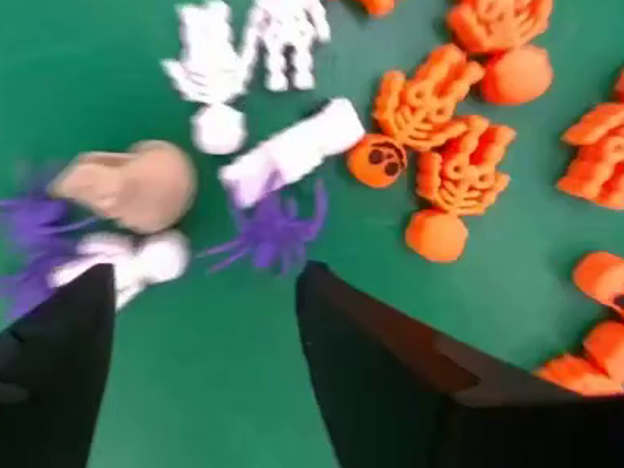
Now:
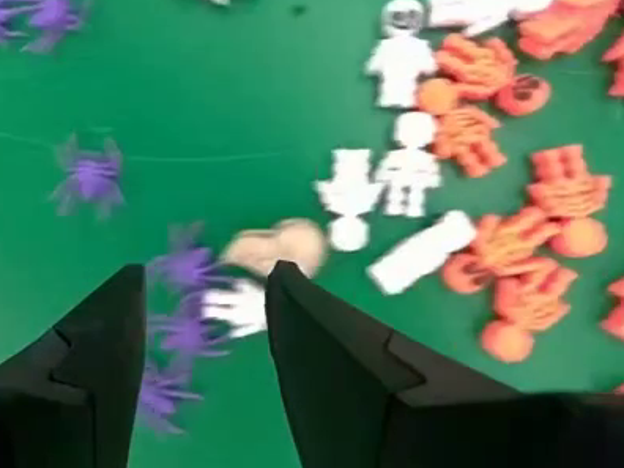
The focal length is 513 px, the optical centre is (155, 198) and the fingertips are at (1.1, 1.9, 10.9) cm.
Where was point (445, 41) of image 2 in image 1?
out of view
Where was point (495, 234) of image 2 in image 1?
[403, 97]
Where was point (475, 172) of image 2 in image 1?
[376, 6]
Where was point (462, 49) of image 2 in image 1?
out of view
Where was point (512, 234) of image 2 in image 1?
[425, 91]
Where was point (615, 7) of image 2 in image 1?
out of view
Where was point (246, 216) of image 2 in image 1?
[83, 134]
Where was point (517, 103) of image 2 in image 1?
out of view
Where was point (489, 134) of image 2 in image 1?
out of view
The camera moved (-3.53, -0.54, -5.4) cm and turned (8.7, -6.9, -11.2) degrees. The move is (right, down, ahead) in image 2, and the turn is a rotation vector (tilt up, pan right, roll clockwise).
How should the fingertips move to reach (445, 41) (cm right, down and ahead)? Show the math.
Match in image 1: out of view, so can't triangulate
Depth by eye ≈ 16.5 cm
Right of the camera = (x − centre x) × depth / focal length = (445 − 155) × 16.5 / 513 = 9.3 cm
Down from the camera = (y − centre y) × depth / focal length = (41 − 198) × 16.5 / 513 = -5.0 cm
From the fingertips = (right, down, depth) − fingertips = (9.3, -5.0, 16.5) − (1.1, 1.9, 10.9) = (8.2, -6.9, 5.6) cm
Would closing now pinch that exact spot? no
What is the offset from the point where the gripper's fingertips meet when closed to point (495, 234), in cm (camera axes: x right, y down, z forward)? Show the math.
Match in image 1: (403, 97)
Lens distortion: small
With the camera's turn undone = (403, 97) rotated by (-8.7, 6.9, 11.2) degrees = (489, 230)
Parallax in x = 489 − 495 = -6 px, too small to triangulate
Depth by eye ≈ 16.4 cm
Right of the camera = (x − centre x) × depth / focal length = (495 − 155) × 16.4 / 513 = 10.9 cm
Down from the camera = (y − centre y) × depth / focal length = (234 − 198) × 16.4 / 513 = 1.2 cm
From the fingertips = (right, down, depth) − fingertips = (10.9, 1.2, 16.4) − (1.1, 1.9, 10.9) = (9.8, -0.7, 5.5) cm
Would closing now pinch that exact spot? no
